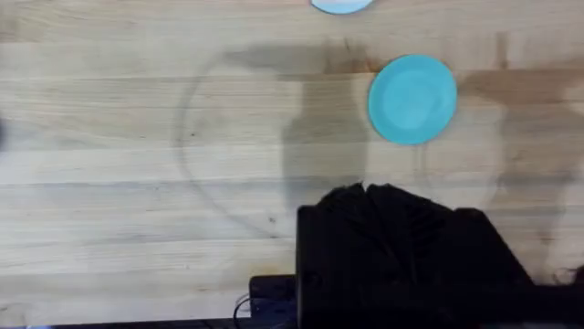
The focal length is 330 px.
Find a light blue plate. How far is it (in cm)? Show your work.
Location: (412, 91)
Opposite edges: (412, 55), (412, 143)
Apparent span = 143 − 55 = 88 px
Actual span ≈ 11.4 cm
Distance = focal length × actual span / apparent span = 330 × 11.4 / 88 = 42.8 cm
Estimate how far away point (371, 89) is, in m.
0.432
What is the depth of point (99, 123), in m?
0.443
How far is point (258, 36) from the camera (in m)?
0.420
